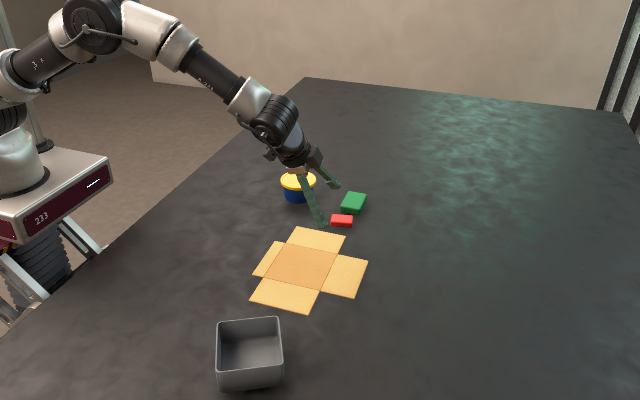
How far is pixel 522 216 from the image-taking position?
4.412ft

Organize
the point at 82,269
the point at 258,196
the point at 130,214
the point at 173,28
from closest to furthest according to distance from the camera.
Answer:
the point at 173,28 < the point at 82,269 < the point at 258,196 < the point at 130,214

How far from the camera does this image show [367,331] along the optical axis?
0.978 metres

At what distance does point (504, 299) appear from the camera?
3.482 feet

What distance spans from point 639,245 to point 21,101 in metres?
1.487

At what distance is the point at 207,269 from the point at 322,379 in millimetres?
412

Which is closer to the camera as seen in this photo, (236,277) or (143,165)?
(236,277)

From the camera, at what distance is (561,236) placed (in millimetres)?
1266

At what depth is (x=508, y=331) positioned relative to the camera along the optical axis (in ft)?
3.221

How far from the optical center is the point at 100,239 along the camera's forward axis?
255.2cm

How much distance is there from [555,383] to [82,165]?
3.750ft

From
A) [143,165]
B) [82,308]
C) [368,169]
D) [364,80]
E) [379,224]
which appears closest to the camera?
[82,308]

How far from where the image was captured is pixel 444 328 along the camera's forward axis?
98.7 centimetres

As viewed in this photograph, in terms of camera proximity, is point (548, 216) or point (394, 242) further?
point (548, 216)

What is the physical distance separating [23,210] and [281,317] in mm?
590

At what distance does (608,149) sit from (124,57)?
5241 millimetres

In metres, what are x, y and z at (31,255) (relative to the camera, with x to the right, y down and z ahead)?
(-0.705, 0.136, 1.160)

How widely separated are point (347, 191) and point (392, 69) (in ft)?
9.117

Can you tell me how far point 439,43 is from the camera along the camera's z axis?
147.39 inches

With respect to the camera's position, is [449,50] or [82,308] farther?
[449,50]

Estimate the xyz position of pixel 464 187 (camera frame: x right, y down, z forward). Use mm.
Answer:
(450, -39, 1479)

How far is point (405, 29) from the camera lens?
3.771 meters

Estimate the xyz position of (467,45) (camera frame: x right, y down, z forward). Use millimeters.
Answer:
(1146, -1200, 3686)
